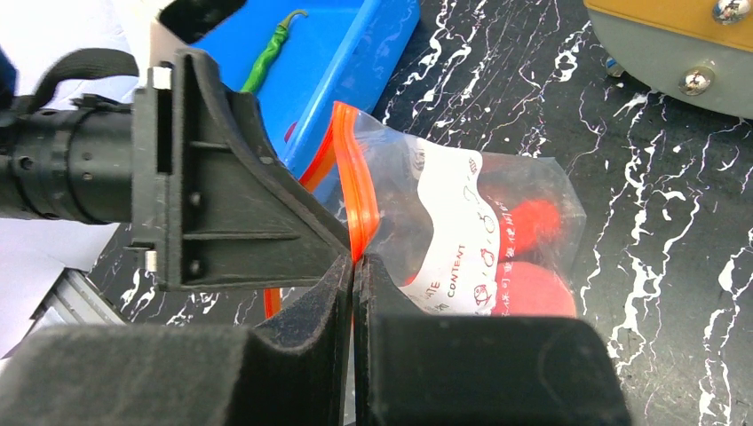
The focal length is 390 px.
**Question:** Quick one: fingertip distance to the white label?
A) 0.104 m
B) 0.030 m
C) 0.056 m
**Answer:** C

